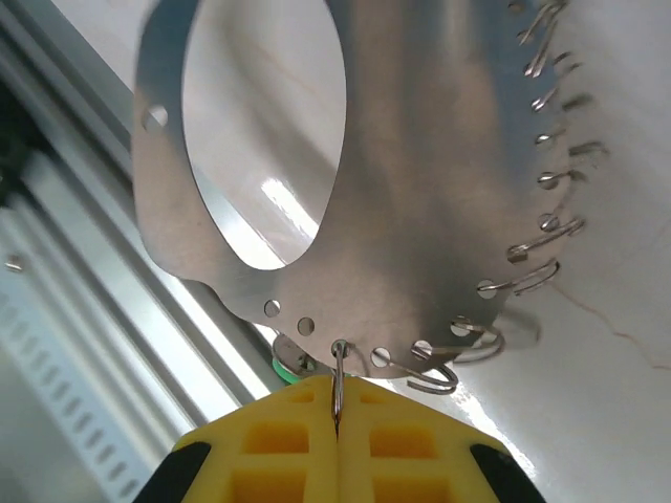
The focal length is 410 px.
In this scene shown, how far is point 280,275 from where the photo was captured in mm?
137

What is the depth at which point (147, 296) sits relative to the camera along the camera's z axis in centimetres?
19.8

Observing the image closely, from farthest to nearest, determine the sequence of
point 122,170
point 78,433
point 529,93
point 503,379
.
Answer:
point 78,433 > point 122,170 > point 503,379 > point 529,93

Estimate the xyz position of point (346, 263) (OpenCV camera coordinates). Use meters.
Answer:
(0.004, 0.004, 0.132)

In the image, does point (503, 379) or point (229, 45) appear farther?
point (229, 45)

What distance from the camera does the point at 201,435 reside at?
6.6 centimetres

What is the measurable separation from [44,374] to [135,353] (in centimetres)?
7.4

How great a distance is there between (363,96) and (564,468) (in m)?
0.139

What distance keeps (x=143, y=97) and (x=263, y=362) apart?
114 millimetres

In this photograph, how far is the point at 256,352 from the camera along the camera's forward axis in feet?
0.590

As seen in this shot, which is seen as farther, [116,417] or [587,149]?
[116,417]

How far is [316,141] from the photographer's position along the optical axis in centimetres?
15.5

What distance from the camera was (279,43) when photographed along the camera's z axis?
156 mm

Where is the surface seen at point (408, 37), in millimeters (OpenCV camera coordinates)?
(23, -65, 124)

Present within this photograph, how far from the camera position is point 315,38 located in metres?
0.150

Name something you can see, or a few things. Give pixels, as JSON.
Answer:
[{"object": "keyring", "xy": [338, 386]}]

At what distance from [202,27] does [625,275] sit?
178mm

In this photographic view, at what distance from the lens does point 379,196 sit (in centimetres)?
12.9
